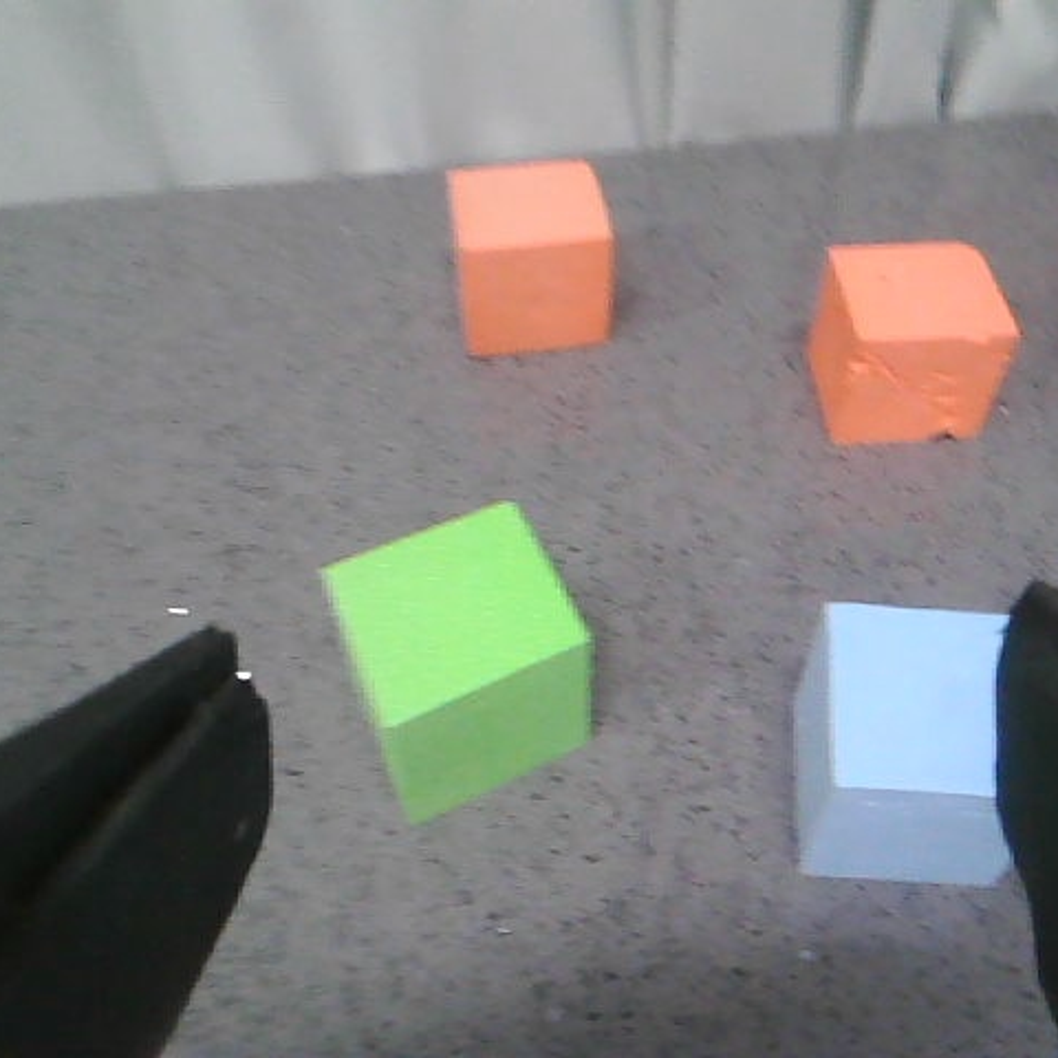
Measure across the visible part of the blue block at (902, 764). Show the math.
Real size: about 8.1 cm
Opposite edges: (902, 609), (902, 880)
Size in the image = 880 - 609 = 271 px
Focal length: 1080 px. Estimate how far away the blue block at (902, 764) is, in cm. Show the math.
Depth = focal length * real size / size in the image = 1080 * 8.1 / 271 = 32.3 cm
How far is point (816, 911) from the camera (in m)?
0.322
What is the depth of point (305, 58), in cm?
52.6
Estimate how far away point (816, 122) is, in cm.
61.3
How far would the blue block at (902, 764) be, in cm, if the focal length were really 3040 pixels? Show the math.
Depth = focal length * real size / size in the image = 3040 * 8.1 / 271 = 90.9 cm
